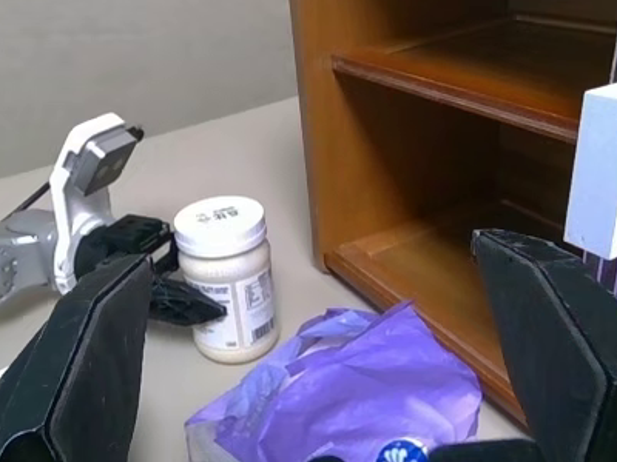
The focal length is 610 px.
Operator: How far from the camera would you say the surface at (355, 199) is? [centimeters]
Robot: Close to 46.5 cm.
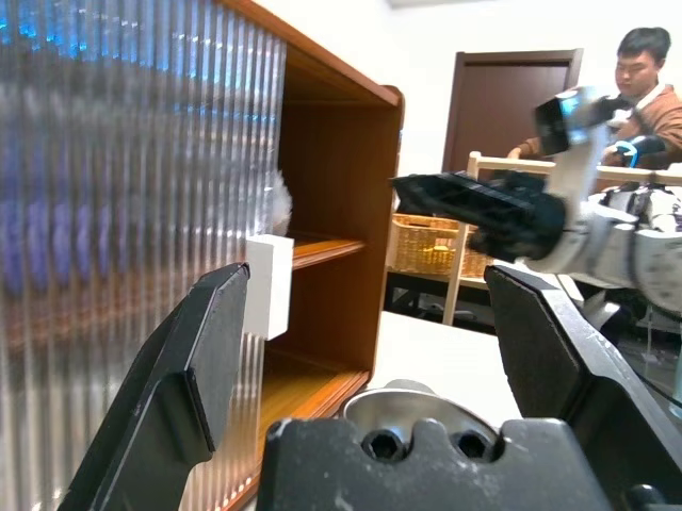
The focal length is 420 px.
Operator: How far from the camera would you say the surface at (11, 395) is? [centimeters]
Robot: Close to 16.4 cm.
